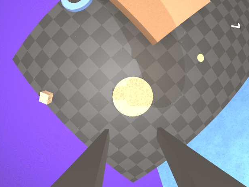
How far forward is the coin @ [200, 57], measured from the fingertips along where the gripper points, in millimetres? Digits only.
211
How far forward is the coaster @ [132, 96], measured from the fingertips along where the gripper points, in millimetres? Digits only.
213
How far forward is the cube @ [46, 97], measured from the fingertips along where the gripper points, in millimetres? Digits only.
191
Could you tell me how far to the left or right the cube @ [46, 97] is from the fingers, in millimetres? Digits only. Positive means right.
-216
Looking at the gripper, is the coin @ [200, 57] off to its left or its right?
right
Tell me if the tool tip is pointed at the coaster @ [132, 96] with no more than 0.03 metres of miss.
Yes
